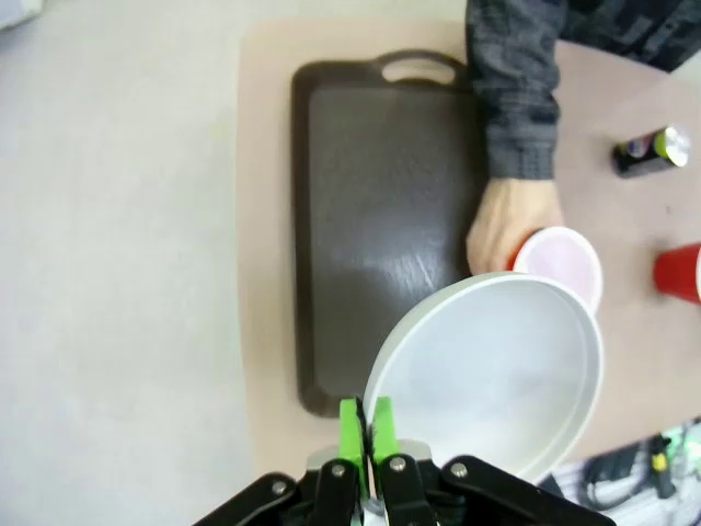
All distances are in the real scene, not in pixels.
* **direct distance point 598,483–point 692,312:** 39.2 cm
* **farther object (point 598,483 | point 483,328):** point 598,483
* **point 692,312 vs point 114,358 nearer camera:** point 692,312
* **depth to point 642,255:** 45.1 cm
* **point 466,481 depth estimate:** 8.7 cm
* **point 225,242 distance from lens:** 121.3 cm
